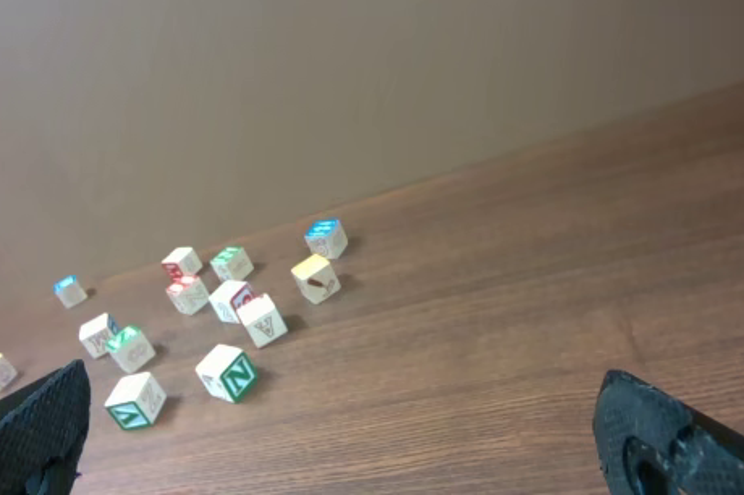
For a two-finger grasp, how wide is the numbered cube located at <227, 372> (mm)? Number only. 41
Please compute the straight-line distance between the pinched cube located at <312, 274> and the numbered cube located at <227, 372>. Answer in mm. Number only. 114
